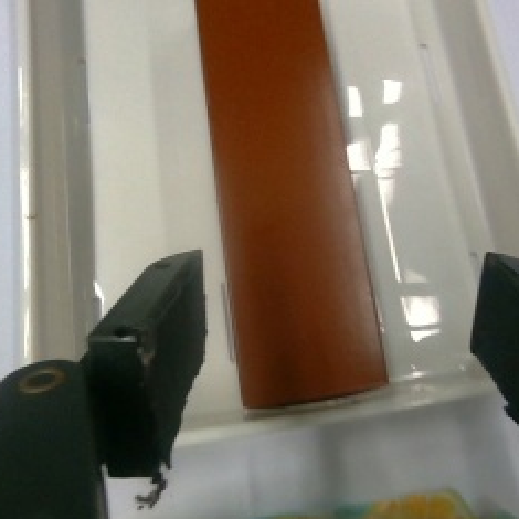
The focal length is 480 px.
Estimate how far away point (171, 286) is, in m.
0.085
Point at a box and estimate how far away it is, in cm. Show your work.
Location: (294, 208)
Edge pixels: (220, 206), (351, 188)
Apparent size = √((351 − 220)² + (206 − 188)²) = 132 px
Actual size ≈ 4.6 cm
Distance = focal length × actual size ÷ apparent size = 480 × 4.6 ÷ 132 = 16.7 cm
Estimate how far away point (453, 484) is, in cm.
20.8
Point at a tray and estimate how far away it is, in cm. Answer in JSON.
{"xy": [51, 221], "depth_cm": 18.9}
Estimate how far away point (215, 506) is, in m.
0.193
